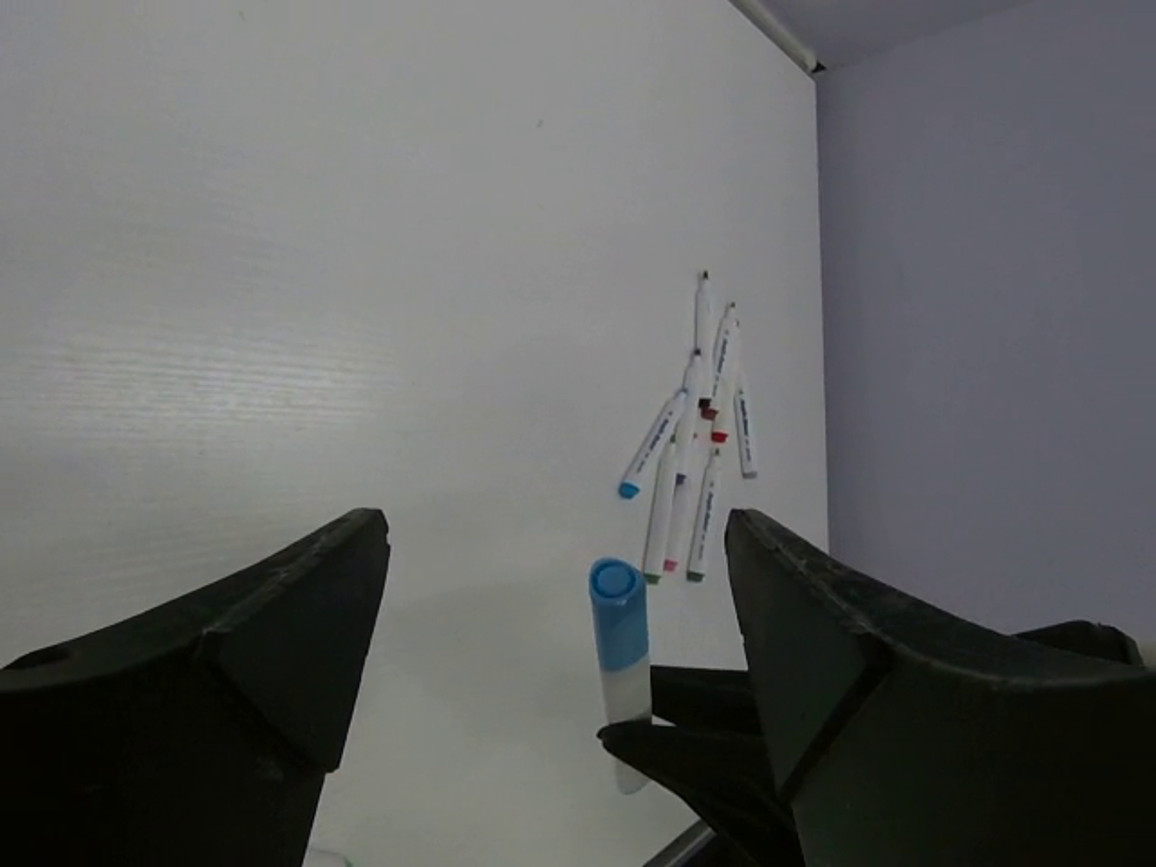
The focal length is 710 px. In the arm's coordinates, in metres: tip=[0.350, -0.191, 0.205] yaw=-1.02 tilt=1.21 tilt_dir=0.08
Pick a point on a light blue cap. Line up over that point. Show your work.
Light blue cap: pixel (616, 582)
Spot straight below the gripper: (189, 518)
Gap right in the picture: about 0.024 m
Gap up in the picture: about -0.015 m
Picture right, in the arm's axes = (cos(yaw), sin(yaw)) = (cos(-1.02), sin(-1.02)) = (0.523, -0.852)
Picture up, in the arm's axes = (-sin(yaw), cos(yaw)) = (0.852, 0.523)
Move = gap right * picture right + gap up * picture up = 0.024 * (0.523, -0.852) + (-0.015) * (0.852, 0.523) = (0.000, -0.028) m
Goal = tip + move = (0.350, -0.191) + (0.000, -0.028) = (0.350, -0.219) m
Distance to move = sqrt(0.000^2 + (-0.028)^2) = 0.028 m
Already lined up (within 0.02 m)? 0.028 >= 0.02, so no
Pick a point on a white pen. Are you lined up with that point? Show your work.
White pen: pixel (660, 432)
Spot straight below the gripper: (189, 518)
Gap right in the picture: about 0.321 m
Gap up in the picture: about 0.060 m
Picture right, in the arm's axes = (cos(yaw), sin(yaw)) = (cos(-1.02), sin(-1.02)) = (0.523, -0.852)
Picture up, in the arm's axes = (-sin(yaw), cos(yaw)) = (0.852, 0.523)
Move = gap right * picture right + gap up * picture up = 0.321 * (0.523, -0.852) + 0.060 * (0.852, 0.523) = (0.219, -0.242) m
Goal = tip + move = (0.350, -0.191) + (0.219, -0.242) = (0.569, -0.433) m
Distance to move = sqrt(0.219^2 + (-0.242)^2) = 0.326 m
Lined up (within 0.02 m)? 0.326 >= 0.02, so no
